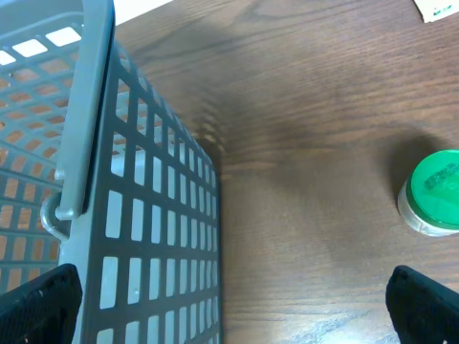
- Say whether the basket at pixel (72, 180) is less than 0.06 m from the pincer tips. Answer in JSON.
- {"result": false}
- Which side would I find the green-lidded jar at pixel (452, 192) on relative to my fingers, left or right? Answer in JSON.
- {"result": "right"}
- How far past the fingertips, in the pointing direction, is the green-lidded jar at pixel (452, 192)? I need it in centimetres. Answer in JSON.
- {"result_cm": 14.8}
